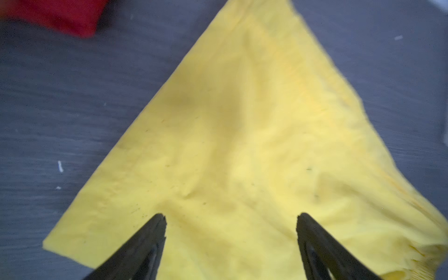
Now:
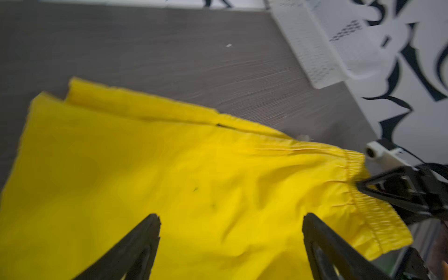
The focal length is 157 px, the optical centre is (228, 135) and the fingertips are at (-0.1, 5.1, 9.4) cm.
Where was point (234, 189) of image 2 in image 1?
[342, 196]
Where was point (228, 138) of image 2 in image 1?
[364, 143]
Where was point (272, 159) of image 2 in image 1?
[388, 194]
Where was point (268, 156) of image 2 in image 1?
[387, 189]
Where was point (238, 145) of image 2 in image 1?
[369, 157]
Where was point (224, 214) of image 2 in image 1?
[323, 212]
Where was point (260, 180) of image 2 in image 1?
[368, 204]
